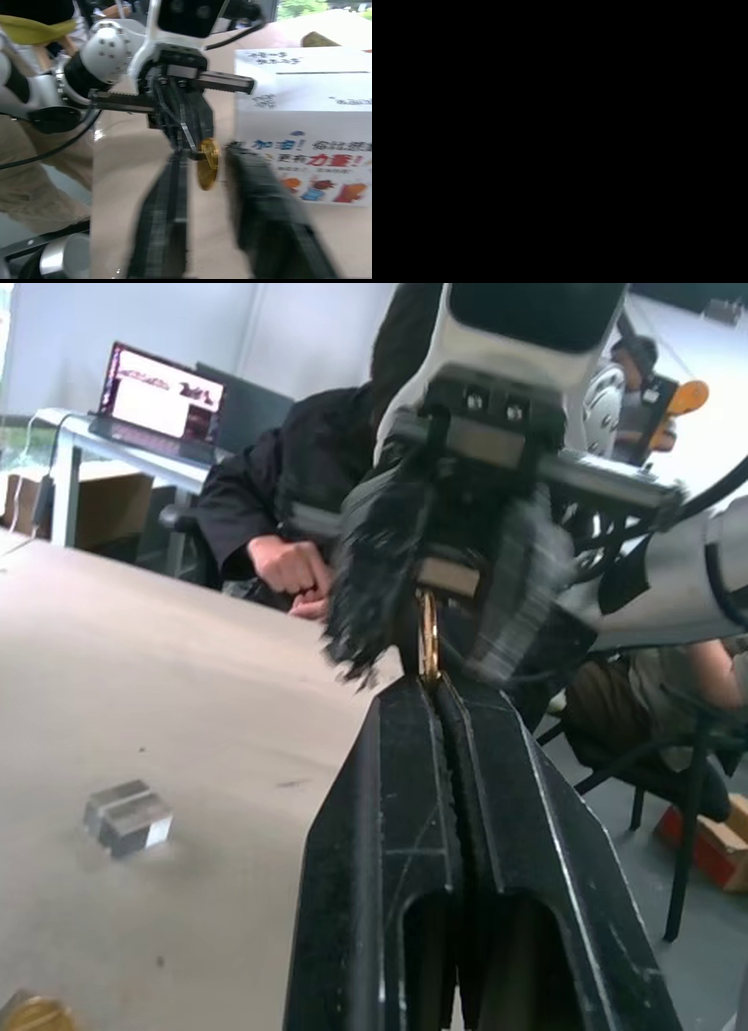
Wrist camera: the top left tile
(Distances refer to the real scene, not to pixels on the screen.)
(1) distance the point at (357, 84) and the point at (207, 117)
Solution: Around 6.8 inches.
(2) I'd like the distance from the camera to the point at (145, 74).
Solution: Around 7.1 inches.
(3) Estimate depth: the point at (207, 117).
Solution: Around 5.6 inches.
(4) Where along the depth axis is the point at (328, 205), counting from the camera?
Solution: Around 11.0 inches.
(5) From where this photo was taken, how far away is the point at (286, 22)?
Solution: Around 24.3 inches.
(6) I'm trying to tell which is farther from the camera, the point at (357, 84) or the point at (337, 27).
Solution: The point at (337, 27).
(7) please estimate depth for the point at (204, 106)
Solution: Around 6.0 inches.
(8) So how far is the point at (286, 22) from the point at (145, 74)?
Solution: Around 23.7 inches.
